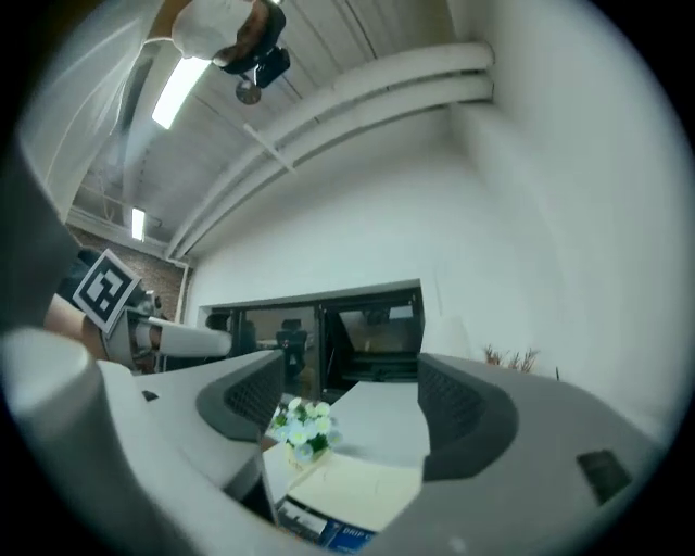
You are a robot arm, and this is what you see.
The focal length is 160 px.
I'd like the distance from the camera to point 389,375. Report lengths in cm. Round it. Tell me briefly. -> From where the picture was taken, point 389,375 is about 125 centimeters away.
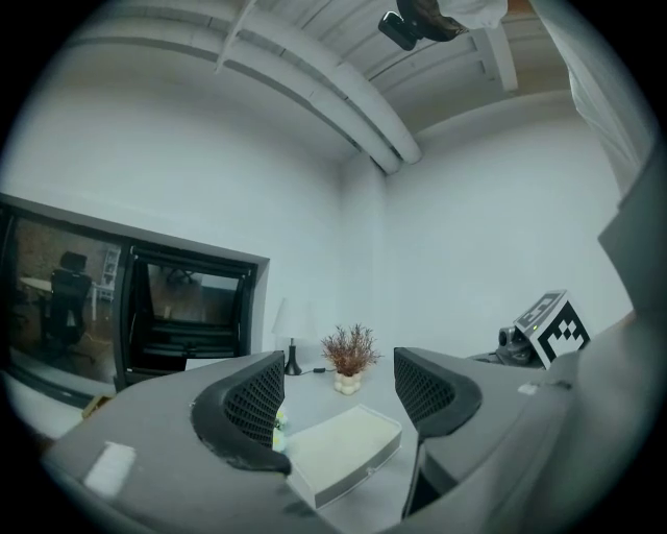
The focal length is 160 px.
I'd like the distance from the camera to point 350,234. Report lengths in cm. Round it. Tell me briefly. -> From where the picture was taken, point 350,234 is about 130 centimeters away.
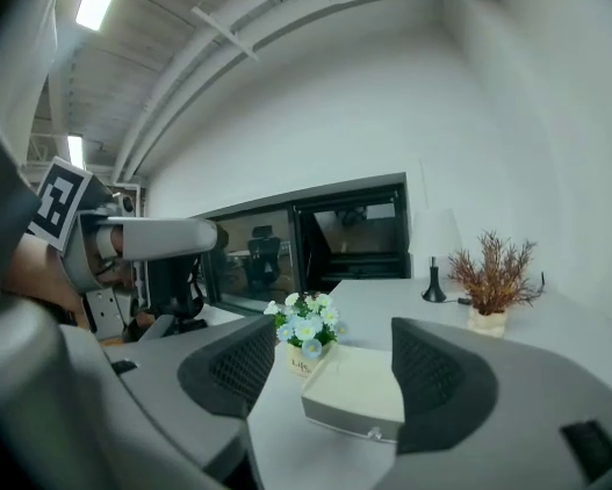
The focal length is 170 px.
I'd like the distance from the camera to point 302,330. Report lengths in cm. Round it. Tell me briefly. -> From where the picture was taken, point 302,330 is about 30 centimeters away.
